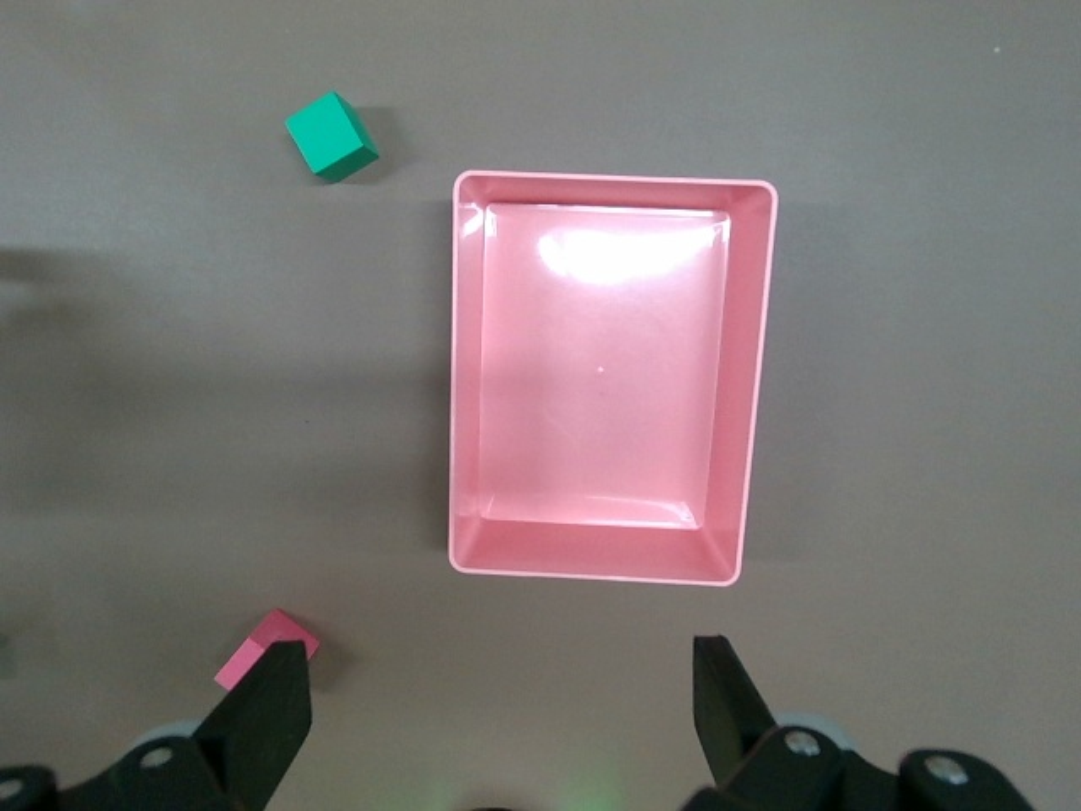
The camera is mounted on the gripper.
To grasp the green cube at (330, 137), what opening width is needed? Reply in plain English.
The breadth of the green cube at (330, 137) is about 0.057 m.

What's the z-distance of the pink cube at (279, 627) from the camera? Reply in plain English.
In this image, the depth of the pink cube at (279, 627) is roughly 0.653 m.

how far is it the pink cube at (279, 627) to the green cube at (330, 137)
Reply in plain English.
A straight line from the pink cube at (279, 627) to the green cube at (330, 137) would be 0.467 m long.

